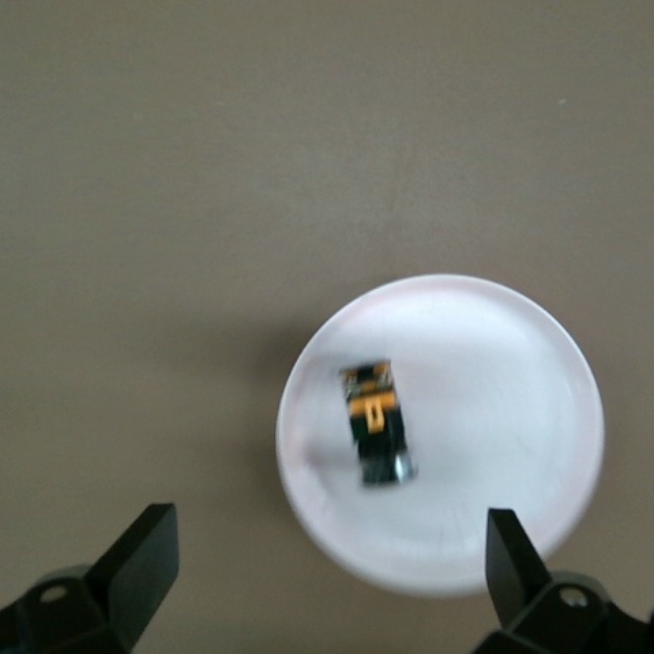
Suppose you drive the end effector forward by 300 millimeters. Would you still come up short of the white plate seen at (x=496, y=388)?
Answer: no
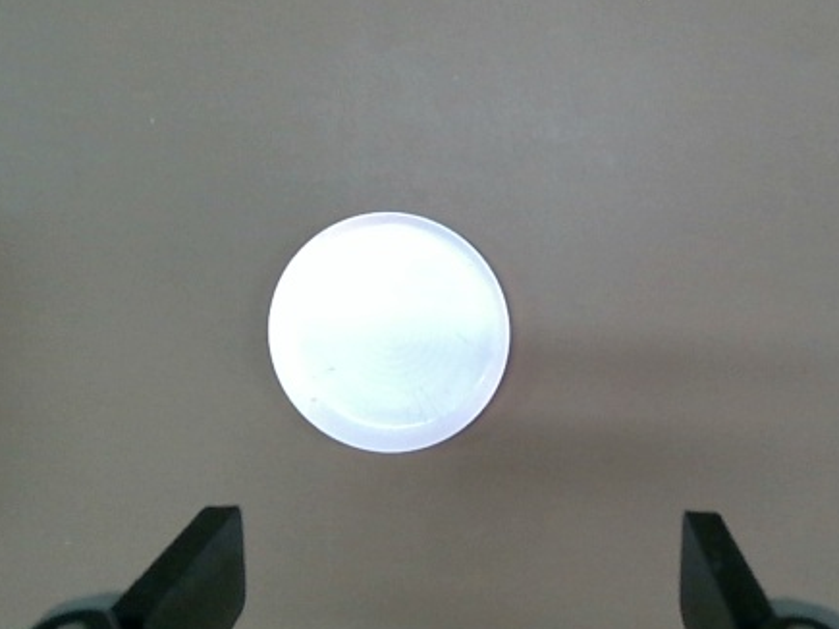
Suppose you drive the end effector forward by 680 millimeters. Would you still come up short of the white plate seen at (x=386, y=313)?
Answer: no
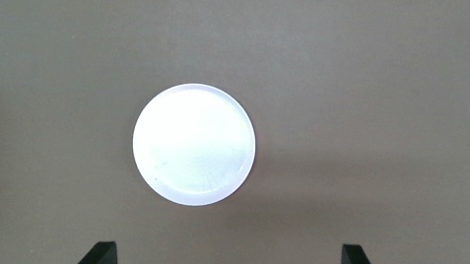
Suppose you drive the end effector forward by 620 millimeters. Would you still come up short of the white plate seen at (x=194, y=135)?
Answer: no
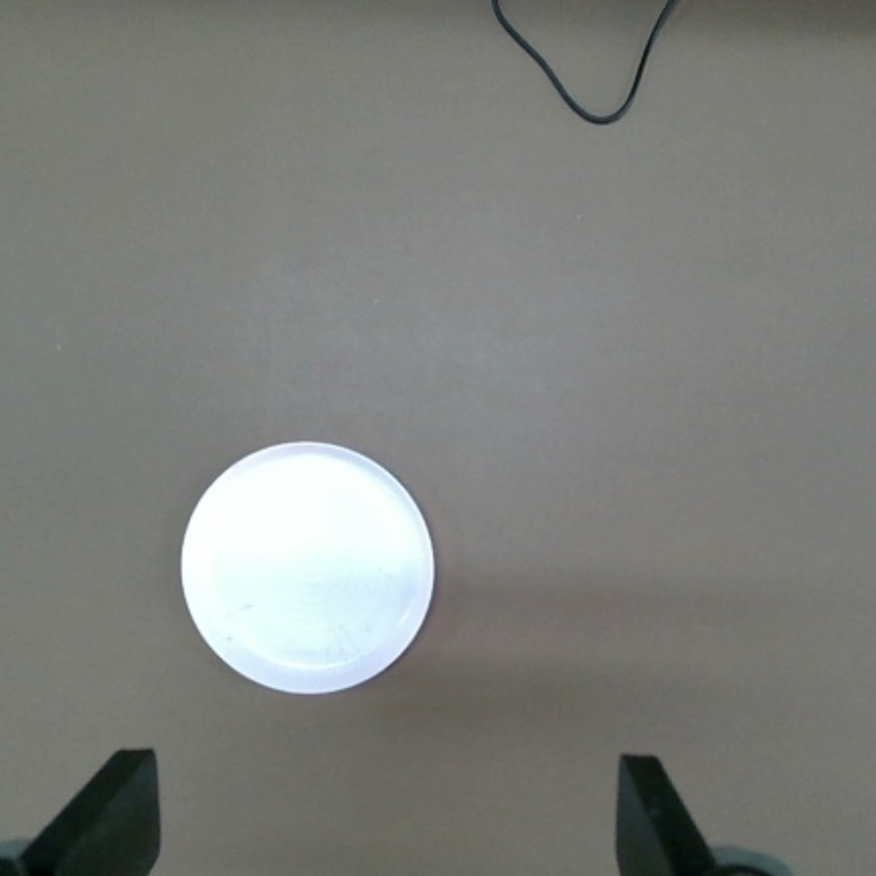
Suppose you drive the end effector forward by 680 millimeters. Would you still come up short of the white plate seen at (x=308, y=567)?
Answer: no
